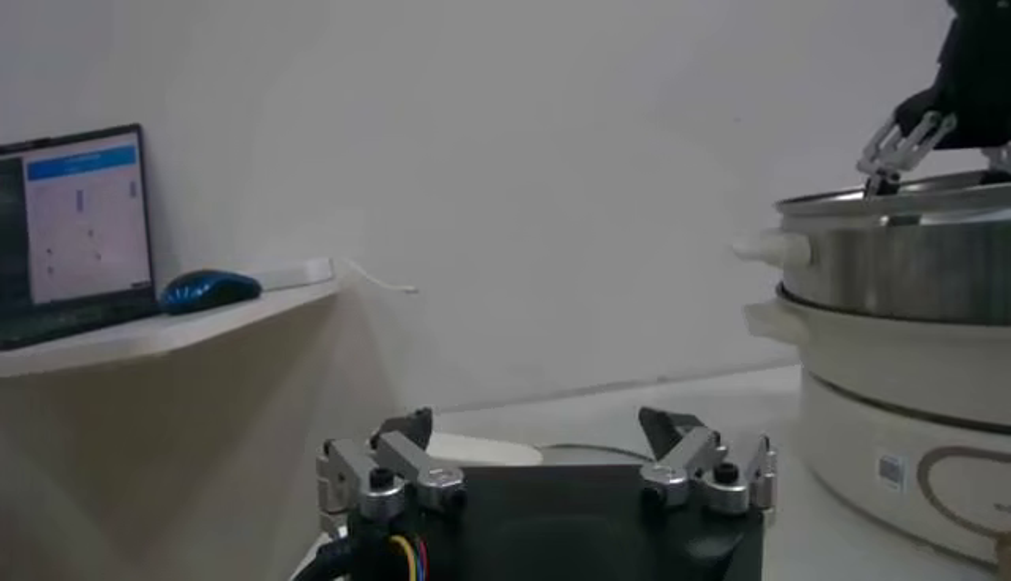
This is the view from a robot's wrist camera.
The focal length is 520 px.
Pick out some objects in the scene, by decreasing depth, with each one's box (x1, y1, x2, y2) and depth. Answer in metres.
1. black laptop: [0, 125, 158, 350], 0.687 m
2. white plastic object: [248, 257, 335, 292], 0.647 m
3. blue computer mouse: [160, 270, 262, 314], 0.485 m
4. white plastic object: [427, 433, 543, 466], 0.420 m
5. white plastic object: [742, 300, 810, 346], 0.400 m
6. white plastic object: [731, 229, 814, 268], 0.369 m
7. white electric cooker: [735, 172, 1011, 567], 0.301 m
8. white plastic object: [796, 374, 1011, 562], 0.299 m
9. white plastic object: [779, 298, 1011, 426], 0.289 m
10. stainless steel steamer pot: [735, 172, 1011, 325], 0.280 m

